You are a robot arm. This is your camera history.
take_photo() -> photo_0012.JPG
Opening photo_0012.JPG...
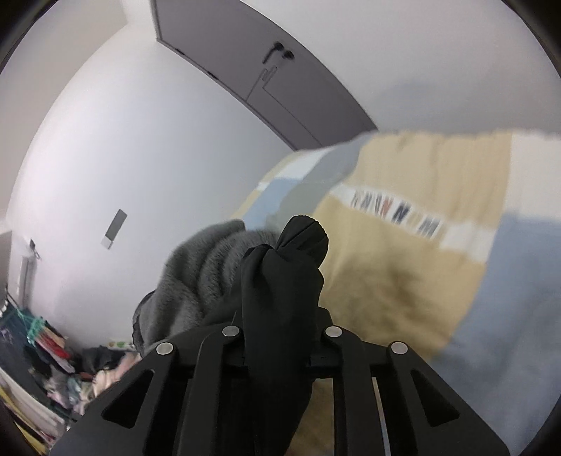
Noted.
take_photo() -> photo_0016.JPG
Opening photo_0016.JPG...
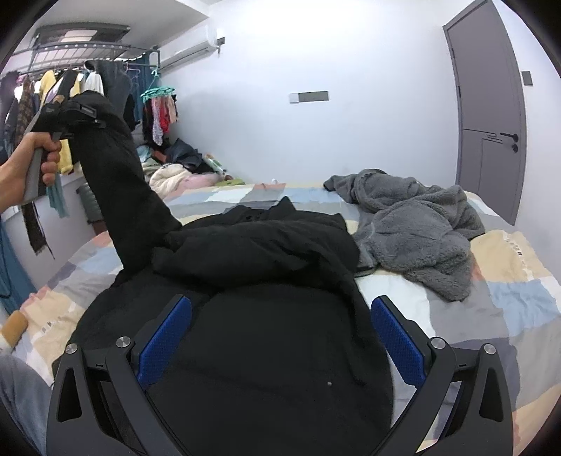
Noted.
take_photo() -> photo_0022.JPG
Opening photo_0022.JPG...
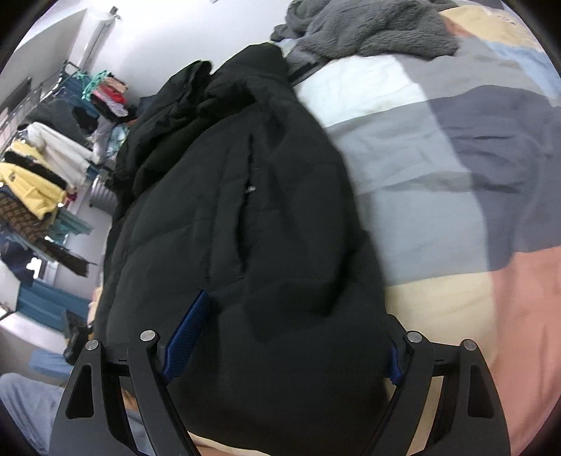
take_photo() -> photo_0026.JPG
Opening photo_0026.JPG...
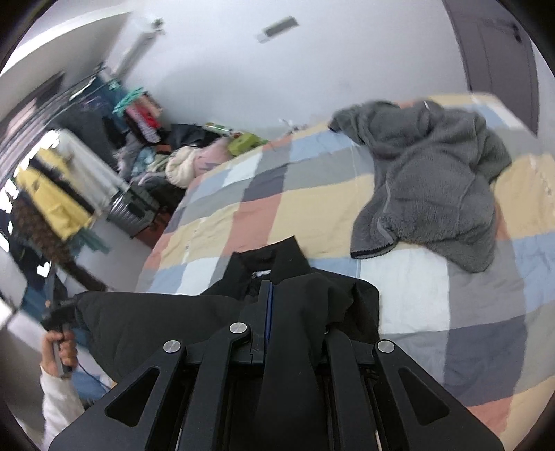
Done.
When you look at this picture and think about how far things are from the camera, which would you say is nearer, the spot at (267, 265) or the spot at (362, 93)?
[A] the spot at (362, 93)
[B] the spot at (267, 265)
B
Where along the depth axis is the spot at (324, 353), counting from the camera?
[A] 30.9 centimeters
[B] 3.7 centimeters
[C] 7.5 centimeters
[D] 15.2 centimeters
C
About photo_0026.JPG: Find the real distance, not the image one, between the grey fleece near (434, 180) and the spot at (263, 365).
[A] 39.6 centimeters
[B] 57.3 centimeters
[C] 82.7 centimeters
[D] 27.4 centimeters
A
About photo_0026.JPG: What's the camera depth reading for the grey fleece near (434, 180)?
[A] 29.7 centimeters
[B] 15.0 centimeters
A
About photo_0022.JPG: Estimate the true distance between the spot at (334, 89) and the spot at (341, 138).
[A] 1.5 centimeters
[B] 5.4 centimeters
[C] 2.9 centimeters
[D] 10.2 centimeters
D
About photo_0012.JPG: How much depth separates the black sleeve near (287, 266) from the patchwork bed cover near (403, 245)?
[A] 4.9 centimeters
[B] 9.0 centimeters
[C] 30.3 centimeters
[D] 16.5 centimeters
B
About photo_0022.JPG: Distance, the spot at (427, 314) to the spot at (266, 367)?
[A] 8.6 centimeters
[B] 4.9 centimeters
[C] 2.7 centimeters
A
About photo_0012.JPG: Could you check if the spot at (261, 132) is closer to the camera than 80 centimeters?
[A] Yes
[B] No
B
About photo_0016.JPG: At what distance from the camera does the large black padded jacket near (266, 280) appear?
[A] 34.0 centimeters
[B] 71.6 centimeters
A
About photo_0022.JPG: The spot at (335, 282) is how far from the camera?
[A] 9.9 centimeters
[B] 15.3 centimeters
A
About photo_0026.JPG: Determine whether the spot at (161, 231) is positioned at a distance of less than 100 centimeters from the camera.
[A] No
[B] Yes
A
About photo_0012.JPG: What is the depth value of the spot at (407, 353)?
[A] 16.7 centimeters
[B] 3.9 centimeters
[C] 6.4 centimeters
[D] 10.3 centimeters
C
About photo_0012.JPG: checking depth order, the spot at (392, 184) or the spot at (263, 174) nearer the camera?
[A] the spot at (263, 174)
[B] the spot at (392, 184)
B
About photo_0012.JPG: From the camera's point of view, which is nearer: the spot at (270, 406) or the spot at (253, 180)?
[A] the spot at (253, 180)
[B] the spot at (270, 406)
B
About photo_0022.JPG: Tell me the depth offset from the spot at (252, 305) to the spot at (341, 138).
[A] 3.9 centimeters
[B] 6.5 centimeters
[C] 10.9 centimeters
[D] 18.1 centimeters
B
